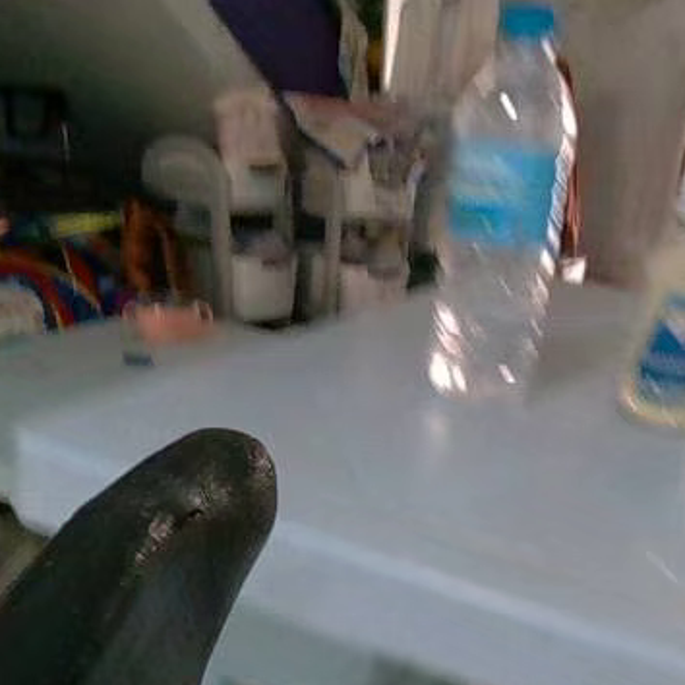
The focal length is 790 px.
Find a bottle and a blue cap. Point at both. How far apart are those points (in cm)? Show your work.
Bottle: pixel (513, 120), depth ~ 41.6 cm
Blue cap: pixel (538, 24), depth ~ 42.5 cm
Difference in the image plane ~ 5.8 cm
Depth difference = 42.5 - 41.6 = 0.9 cm
Total distance = sqrt(difference in the image plane**2 + depth difference**2) = sqrt(5.8**2 + 0.9**2) = 5.9 cm
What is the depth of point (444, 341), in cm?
46.4
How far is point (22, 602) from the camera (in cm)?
6.4
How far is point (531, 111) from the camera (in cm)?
41.6
